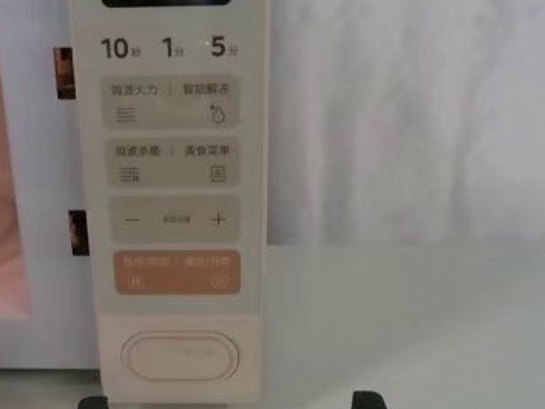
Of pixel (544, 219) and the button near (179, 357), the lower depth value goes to the button near (179, 357).
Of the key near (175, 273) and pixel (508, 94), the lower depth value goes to the key near (175, 273).
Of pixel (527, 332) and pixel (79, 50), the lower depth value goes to pixel (79, 50).
